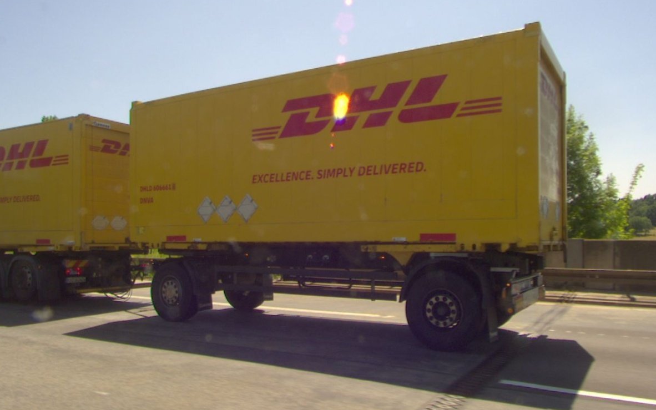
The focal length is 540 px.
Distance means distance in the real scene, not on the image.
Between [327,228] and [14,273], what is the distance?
8.57 m

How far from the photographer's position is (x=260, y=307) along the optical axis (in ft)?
38.6

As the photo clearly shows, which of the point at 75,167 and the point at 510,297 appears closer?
the point at 510,297

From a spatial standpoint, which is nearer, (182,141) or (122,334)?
(122,334)

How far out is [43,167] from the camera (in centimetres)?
1185

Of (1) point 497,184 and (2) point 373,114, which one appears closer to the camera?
(1) point 497,184

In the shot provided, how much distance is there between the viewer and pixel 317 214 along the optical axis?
831 centimetres

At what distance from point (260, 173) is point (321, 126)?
4.28 feet

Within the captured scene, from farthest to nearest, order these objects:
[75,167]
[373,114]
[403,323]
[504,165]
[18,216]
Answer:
[18,216], [75,167], [403,323], [373,114], [504,165]

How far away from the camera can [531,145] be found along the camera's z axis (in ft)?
22.3

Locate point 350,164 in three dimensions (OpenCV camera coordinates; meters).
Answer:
(0.33, -0.57, 8.03)

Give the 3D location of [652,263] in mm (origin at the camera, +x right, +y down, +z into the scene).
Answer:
(7934, 1392, 13435)

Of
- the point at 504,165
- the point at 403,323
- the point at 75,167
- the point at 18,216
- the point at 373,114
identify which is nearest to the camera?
the point at 504,165

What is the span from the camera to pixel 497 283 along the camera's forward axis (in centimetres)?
720

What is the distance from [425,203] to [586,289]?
28.1 feet

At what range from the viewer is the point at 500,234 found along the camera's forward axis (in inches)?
272

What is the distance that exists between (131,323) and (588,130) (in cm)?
1677

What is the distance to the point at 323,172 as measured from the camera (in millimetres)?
8270

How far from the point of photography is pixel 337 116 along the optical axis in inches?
323

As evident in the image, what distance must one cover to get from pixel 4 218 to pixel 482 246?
432 inches

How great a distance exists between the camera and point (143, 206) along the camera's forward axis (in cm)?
1025

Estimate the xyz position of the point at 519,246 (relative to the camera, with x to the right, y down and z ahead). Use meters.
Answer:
(2.39, 0.50, 6.84)

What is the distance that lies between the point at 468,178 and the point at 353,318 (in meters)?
4.26
